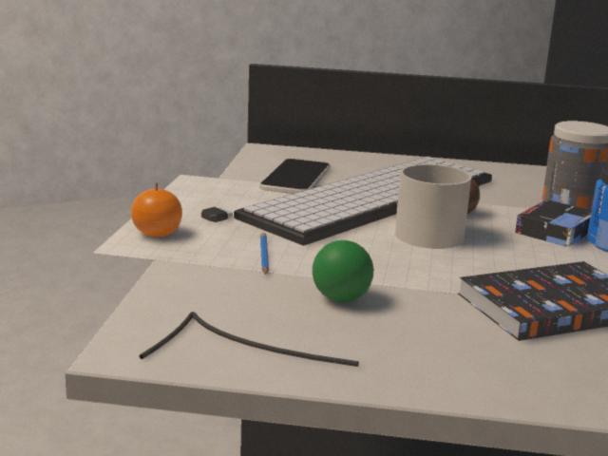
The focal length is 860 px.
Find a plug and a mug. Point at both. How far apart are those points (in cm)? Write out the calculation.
Plug: at (216, 214), depth ≈ 114.0 cm
Mug: at (432, 206), depth ≈ 107.1 cm
Difference across the image ≈ 27.6 cm
Depth difference = 114.0 - 107.1 = 6.9 cm
Distance = sqrt(difference across the image^2 + depth difference^2) = sqrt(27.6^2 + 6.9^2) = 28.4 cm
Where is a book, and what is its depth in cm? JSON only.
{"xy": [541, 299], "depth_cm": 90.8}
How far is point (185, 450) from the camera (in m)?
1.977
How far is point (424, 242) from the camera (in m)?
1.089
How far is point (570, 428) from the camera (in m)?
0.721
